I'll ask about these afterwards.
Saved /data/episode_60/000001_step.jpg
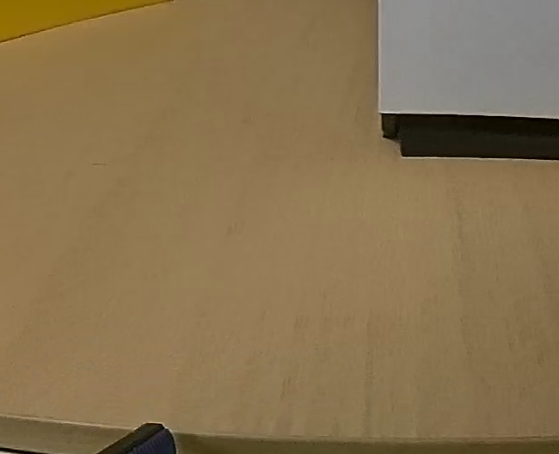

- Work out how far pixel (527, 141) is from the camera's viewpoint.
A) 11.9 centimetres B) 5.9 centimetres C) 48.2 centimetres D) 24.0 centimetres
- D
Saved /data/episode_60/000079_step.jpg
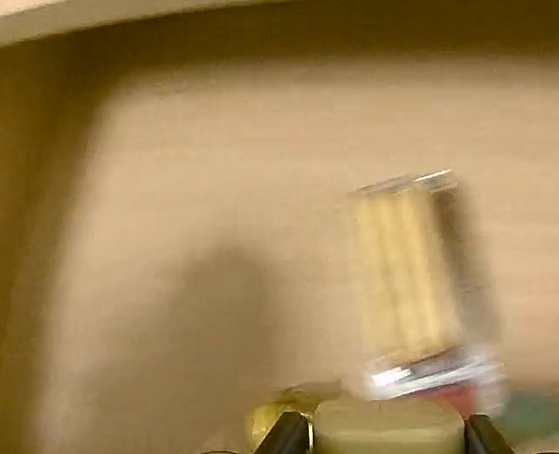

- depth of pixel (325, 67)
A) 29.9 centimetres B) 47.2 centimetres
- A
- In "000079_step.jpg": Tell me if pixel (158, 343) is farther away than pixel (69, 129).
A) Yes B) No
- B
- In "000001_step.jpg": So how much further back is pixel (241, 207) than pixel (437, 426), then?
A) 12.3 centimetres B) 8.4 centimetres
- B
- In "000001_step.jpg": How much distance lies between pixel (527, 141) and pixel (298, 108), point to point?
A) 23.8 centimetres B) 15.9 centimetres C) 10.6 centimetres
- C
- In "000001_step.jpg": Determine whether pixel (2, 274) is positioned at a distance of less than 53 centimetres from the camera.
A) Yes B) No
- A
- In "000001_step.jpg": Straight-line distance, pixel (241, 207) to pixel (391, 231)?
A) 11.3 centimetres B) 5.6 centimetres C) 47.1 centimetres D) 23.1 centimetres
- B
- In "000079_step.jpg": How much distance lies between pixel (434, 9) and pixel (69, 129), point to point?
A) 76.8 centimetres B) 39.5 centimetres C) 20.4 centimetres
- C
